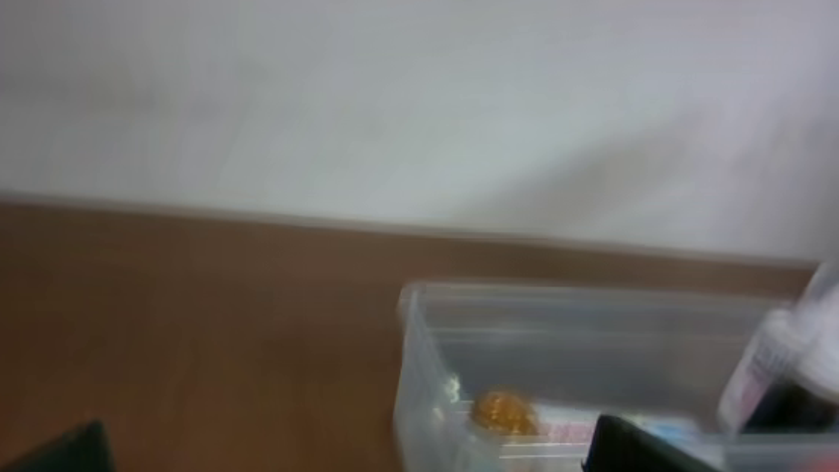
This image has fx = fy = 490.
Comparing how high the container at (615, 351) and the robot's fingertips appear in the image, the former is higher.
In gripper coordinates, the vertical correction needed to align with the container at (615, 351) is 14.5 cm down.
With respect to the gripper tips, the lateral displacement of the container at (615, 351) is 19.5 cm right.
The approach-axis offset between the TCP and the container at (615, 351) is 23.3 cm.
